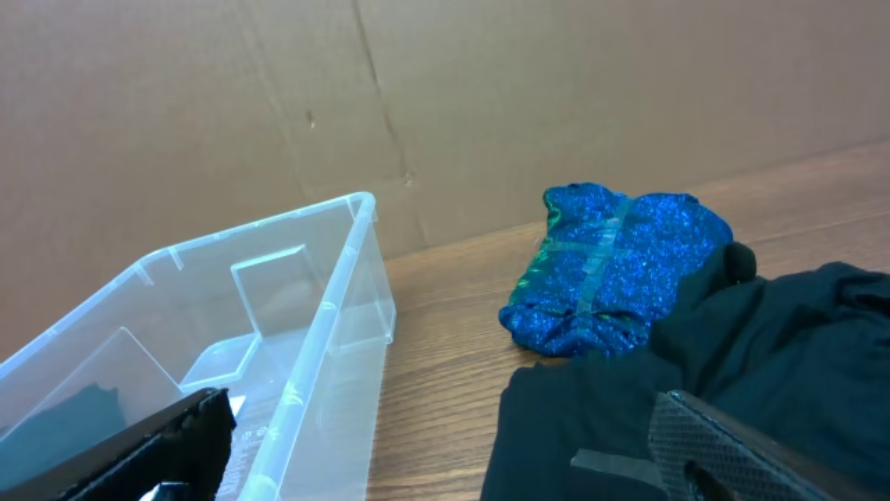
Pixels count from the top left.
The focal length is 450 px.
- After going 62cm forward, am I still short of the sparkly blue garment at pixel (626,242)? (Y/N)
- N
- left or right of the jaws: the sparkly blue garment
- Right
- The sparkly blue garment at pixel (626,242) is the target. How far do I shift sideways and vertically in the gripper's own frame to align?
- 16.6cm right, then 9.3cm down
